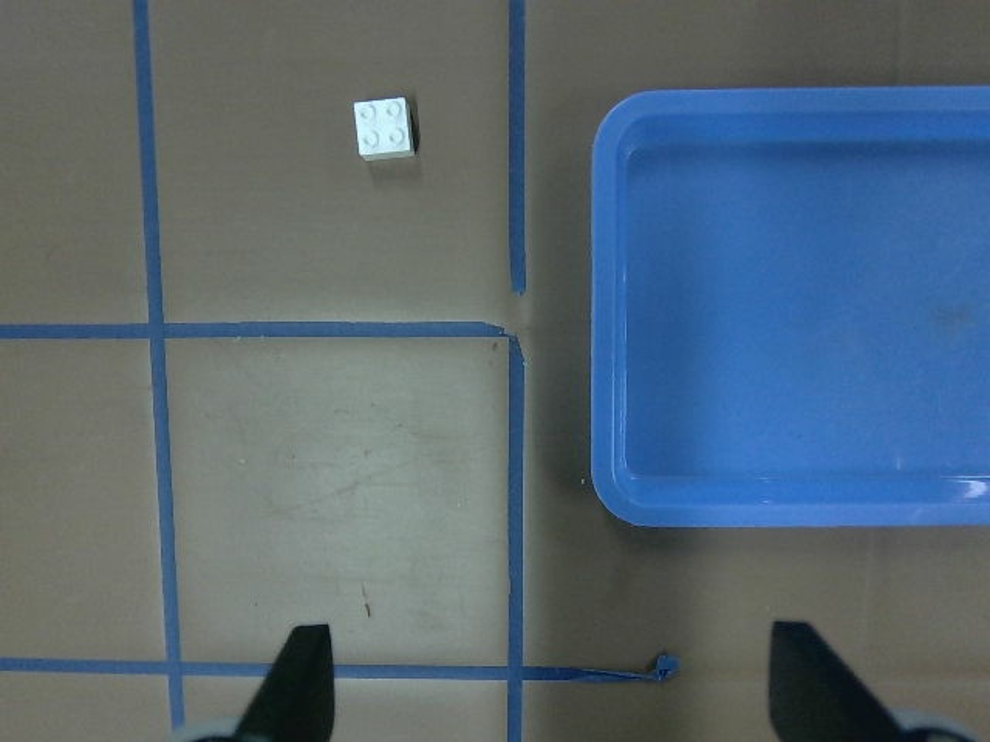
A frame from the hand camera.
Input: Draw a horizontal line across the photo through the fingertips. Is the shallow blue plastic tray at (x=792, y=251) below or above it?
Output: The shallow blue plastic tray at (x=792, y=251) appears above the fingertips in the photo.
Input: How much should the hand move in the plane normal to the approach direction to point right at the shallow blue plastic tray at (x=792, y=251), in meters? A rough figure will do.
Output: The in-plane displacement from the gripper axis to the shallow blue plastic tray at (x=792, y=251) amounts to 0.18 meters right and 0.10 meters up.
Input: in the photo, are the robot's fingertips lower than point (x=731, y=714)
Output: No.
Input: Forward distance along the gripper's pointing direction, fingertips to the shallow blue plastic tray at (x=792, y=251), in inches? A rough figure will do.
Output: The shallow blue plastic tray at (x=792, y=251) is 12 inches ahead.
